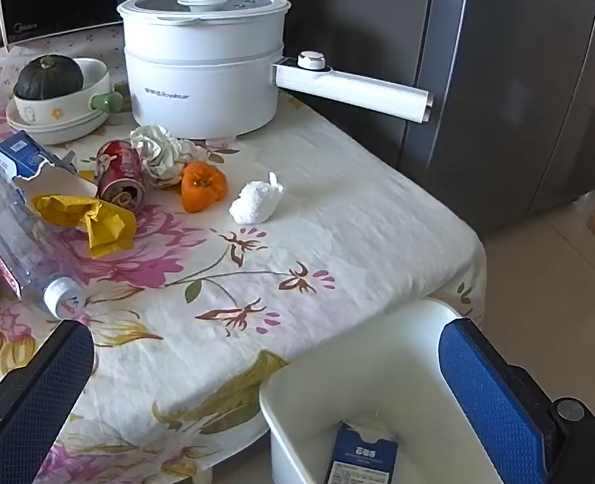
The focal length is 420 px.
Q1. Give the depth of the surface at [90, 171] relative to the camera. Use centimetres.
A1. About 45.8 cm.

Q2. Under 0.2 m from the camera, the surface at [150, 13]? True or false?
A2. False.

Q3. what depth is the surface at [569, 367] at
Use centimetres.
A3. About 65.2 cm.

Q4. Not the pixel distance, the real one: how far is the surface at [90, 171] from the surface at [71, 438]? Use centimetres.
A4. About 32.7 cm.

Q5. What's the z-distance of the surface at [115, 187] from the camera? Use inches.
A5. About 14.9 in.

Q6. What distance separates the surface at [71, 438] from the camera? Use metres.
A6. About 0.244 m.

